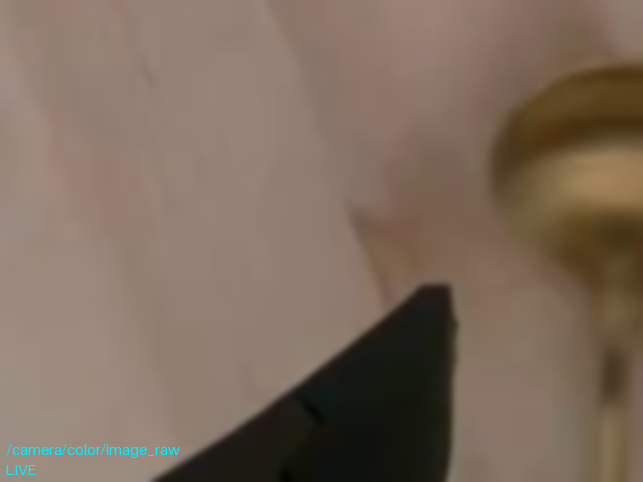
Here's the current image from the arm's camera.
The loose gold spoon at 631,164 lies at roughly 4.7 in from the camera.
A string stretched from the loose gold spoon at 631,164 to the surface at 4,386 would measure 5.0 in.
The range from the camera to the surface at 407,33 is 5.5 in.
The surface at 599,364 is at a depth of 5.5 in.
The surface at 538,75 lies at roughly 5.2 in from the camera.
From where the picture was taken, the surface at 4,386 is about 7.1 in away.
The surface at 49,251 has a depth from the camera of 6.7 in.
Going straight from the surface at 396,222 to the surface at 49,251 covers 2.6 in.
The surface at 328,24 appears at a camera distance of 5.7 in.
